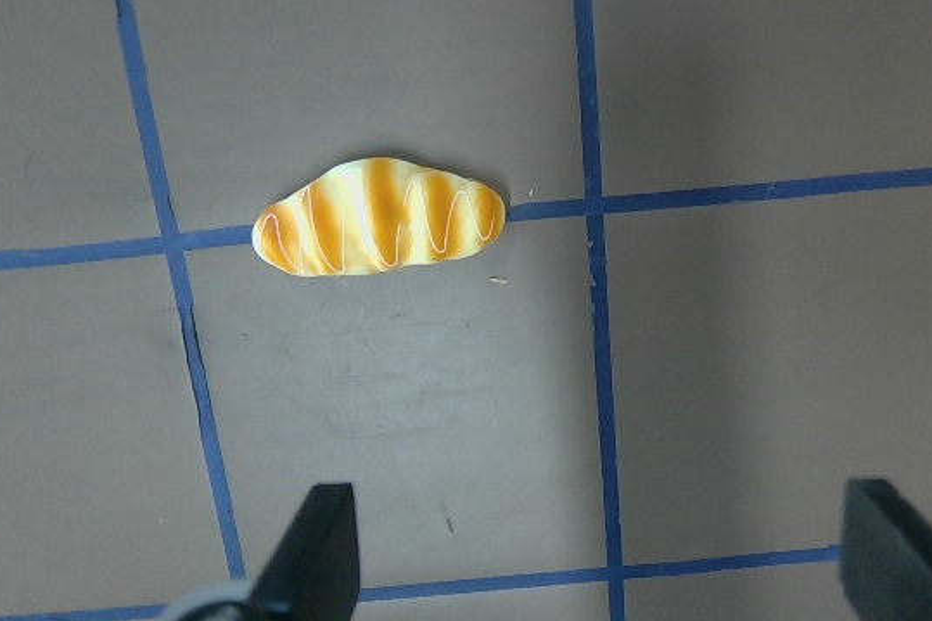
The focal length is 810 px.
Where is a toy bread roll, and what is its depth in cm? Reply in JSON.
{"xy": [376, 215], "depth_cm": 42.3}
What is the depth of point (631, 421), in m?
0.494
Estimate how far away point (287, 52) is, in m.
0.429
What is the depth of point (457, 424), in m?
0.491
